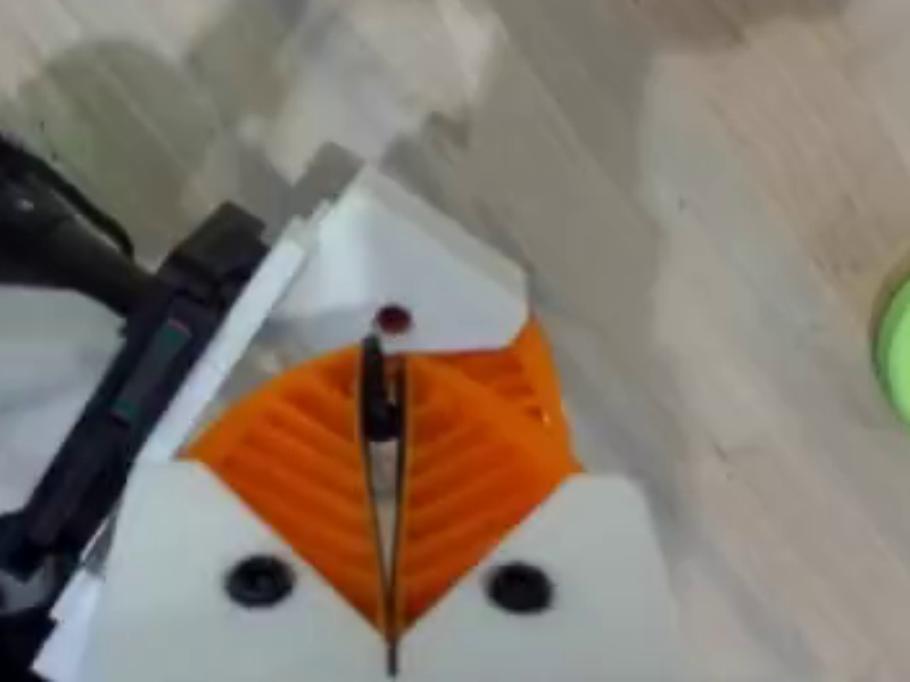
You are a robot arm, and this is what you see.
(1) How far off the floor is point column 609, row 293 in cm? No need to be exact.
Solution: approx. 0 centimetres
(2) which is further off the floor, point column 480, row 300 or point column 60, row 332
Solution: point column 60, row 332
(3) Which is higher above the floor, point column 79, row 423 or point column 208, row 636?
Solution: point column 208, row 636
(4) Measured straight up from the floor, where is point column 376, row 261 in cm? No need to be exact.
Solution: approx. 18 centimetres
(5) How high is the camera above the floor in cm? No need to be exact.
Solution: approx. 39 centimetres
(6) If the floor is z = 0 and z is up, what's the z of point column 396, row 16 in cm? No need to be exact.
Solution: approx. 0 centimetres
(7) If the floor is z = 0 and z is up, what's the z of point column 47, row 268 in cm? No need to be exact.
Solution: approx. 18 centimetres
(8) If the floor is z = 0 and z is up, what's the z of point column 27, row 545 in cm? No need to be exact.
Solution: approx. 19 centimetres
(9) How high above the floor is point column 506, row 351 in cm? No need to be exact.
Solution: approx. 18 centimetres
